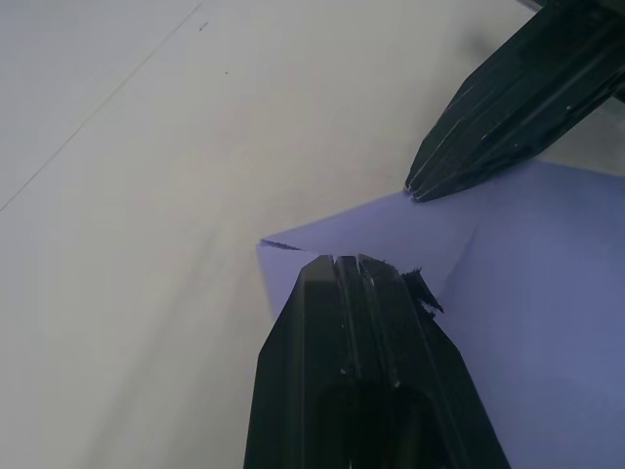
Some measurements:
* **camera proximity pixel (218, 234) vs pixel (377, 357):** Pixel (377, 357).
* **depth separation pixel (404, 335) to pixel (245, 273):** 0.059 meters.
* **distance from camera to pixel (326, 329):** 0.061 meters.
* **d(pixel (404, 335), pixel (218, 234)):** 0.084 meters.
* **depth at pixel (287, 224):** 0.125 meters.
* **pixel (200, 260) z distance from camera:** 0.126 meters.
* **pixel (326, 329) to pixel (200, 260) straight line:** 0.075 meters.
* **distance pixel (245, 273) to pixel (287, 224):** 0.021 meters.
